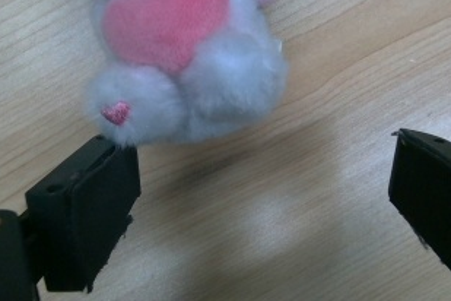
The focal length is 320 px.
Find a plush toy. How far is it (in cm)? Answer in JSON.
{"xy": [190, 84], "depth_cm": 7.7}
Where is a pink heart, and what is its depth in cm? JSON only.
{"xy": [165, 15], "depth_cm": 7.3}
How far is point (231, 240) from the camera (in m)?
0.124
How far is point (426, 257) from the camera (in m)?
0.126
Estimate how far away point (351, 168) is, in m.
0.125
